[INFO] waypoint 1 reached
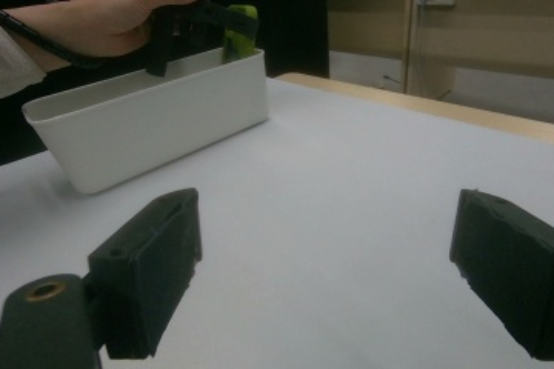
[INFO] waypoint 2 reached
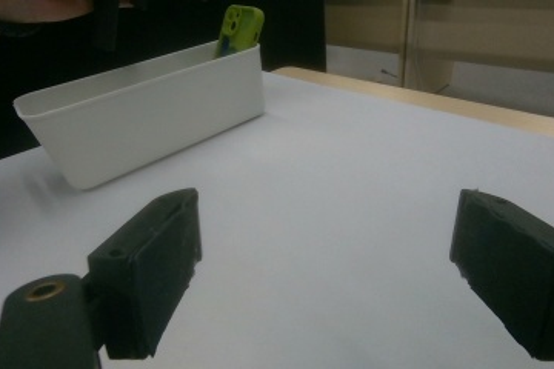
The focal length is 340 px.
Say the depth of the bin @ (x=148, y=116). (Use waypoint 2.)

37.1 centimetres

